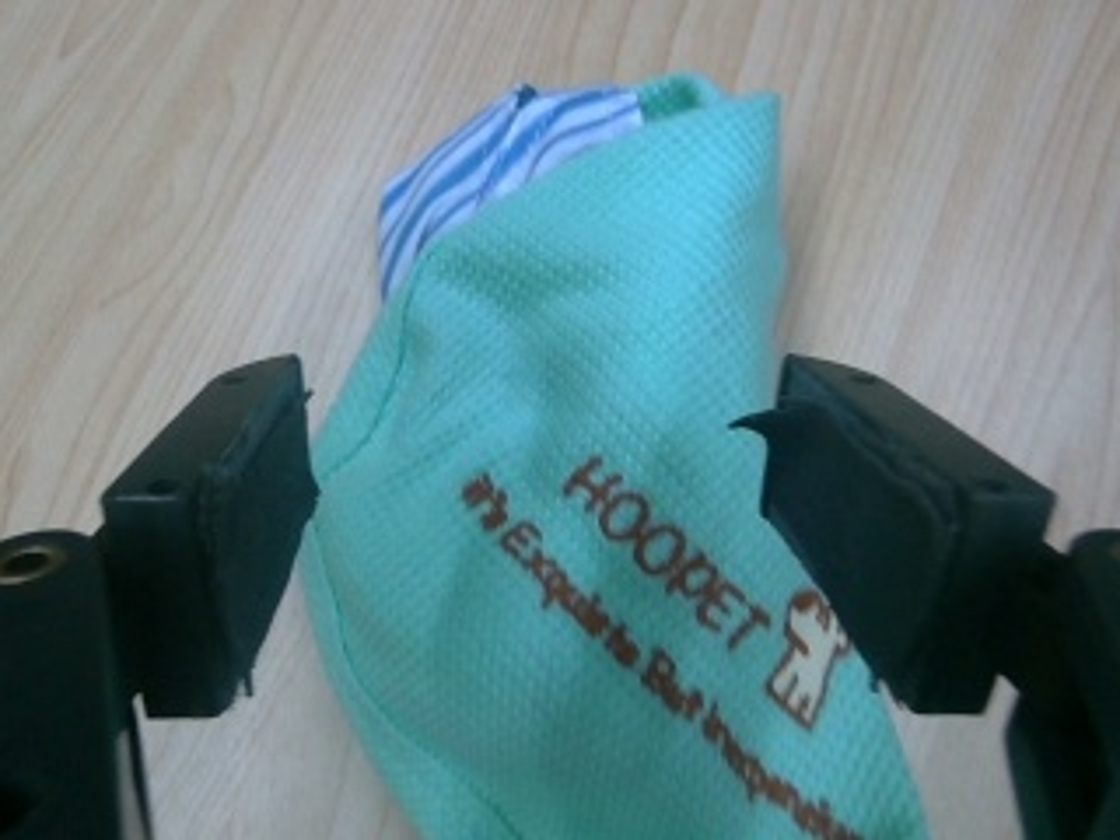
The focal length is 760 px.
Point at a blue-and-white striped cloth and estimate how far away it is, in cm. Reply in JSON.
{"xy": [533, 131], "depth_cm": 16.7}
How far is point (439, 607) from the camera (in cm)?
13.6
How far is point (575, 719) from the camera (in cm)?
13.0
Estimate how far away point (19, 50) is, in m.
0.242
